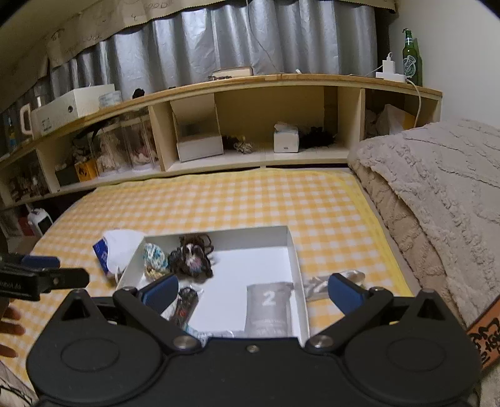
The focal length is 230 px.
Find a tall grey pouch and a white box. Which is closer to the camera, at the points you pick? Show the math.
Tall grey pouch: pixel (268, 301), depth ≈ 34.3 cm
White box: pixel (254, 255), depth ≈ 46.6 cm
Compare the depths: 34.3 < 46.6
Closer to the camera: tall grey pouch
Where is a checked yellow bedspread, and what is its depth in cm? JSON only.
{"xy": [337, 234], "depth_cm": 49.2}
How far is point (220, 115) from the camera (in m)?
0.896
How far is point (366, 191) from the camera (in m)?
0.618
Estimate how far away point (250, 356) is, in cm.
5.1
